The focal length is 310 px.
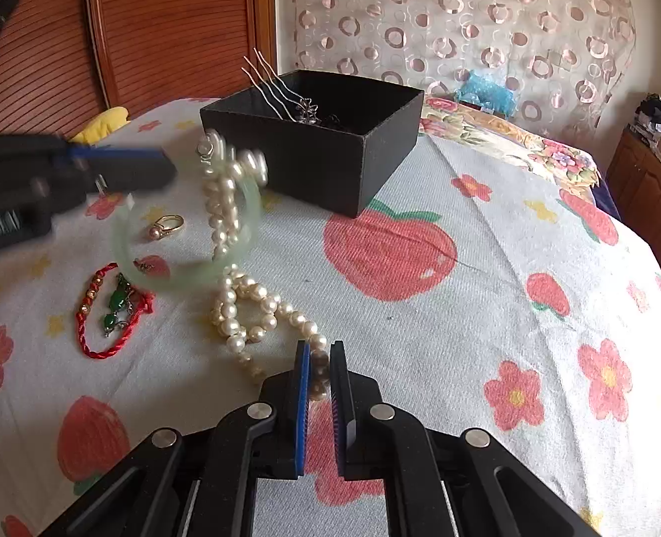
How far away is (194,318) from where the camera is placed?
0.462 feet

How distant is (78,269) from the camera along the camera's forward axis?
16.0 cm

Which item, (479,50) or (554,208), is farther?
(479,50)

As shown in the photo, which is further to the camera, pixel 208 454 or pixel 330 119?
pixel 330 119

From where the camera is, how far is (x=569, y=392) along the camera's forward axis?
11.3cm

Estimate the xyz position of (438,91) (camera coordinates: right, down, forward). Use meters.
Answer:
(0.724, -1.174, 1.708)

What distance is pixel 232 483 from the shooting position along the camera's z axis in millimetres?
52

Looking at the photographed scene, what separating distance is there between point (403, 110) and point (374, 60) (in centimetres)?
204.4

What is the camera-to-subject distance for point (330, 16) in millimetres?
1581

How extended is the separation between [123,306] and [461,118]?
1.288 metres

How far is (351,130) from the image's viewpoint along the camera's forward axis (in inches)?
10.54

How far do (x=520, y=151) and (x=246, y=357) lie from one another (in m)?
1.207

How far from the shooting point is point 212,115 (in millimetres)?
183

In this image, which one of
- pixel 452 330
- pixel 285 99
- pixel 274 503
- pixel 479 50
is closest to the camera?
pixel 274 503

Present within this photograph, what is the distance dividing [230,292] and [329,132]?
0.098 metres

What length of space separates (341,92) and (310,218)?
0.484 feet

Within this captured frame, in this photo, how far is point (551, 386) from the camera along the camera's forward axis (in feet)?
0.382

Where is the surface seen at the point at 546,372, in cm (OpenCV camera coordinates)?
(11.1, 5.2, 12.2)

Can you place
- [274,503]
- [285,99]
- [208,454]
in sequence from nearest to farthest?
[208,454] → [274,503] → [285,99]

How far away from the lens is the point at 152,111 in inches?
14.49

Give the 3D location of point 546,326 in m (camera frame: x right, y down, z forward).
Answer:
(0.122, 0.032, 0.140)

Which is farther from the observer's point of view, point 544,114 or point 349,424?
point 544,114
